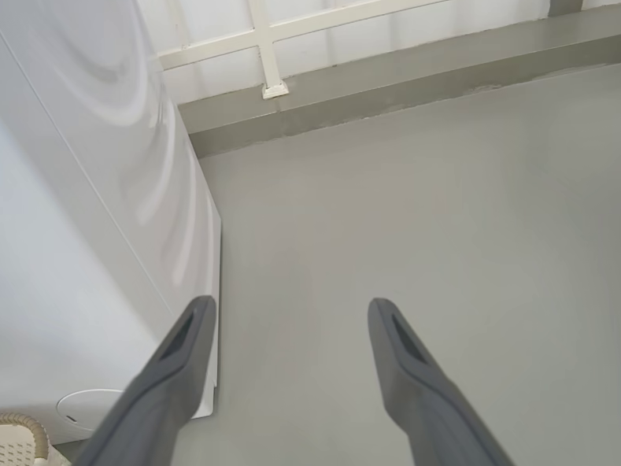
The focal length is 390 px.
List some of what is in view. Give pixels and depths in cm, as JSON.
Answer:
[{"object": "white railing", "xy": [264, 33], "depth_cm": 88.9}]

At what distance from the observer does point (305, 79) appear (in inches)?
42.21

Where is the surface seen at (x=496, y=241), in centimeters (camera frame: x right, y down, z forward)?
(27.5, 1.3, 59.1)

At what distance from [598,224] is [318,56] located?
2.550 feet

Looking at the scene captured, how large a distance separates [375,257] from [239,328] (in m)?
0.236

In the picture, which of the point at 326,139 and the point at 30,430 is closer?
the point at 30,430

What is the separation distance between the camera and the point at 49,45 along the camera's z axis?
0.862ft

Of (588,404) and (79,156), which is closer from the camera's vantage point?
(79,156)

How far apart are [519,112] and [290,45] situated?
1.896ft

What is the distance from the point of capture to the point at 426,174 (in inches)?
29.77

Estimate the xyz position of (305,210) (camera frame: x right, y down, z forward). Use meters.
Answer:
(-0.009, -0.042, 0.734)

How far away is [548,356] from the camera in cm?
44.1

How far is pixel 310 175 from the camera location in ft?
2.702

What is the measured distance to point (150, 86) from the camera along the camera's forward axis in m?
0.476

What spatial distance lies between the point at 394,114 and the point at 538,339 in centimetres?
65.6

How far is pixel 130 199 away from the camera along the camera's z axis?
345 millimetres

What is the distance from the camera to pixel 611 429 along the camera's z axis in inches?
14.66

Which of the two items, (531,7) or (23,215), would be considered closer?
(23,215)
